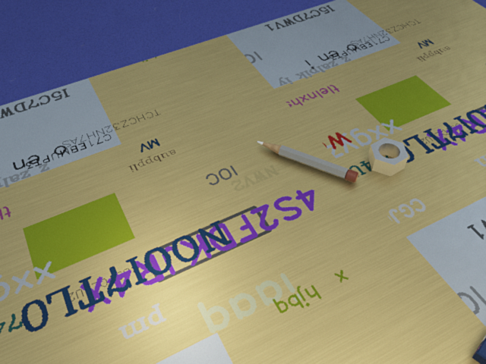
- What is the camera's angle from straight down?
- Approx. 40 deg.
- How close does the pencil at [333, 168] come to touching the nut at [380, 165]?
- Approx. 0.6 inches.
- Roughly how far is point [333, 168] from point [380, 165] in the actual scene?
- Approx. 1.4 inches.
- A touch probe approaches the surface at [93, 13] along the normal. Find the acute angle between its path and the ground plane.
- Approx. 90 deg.
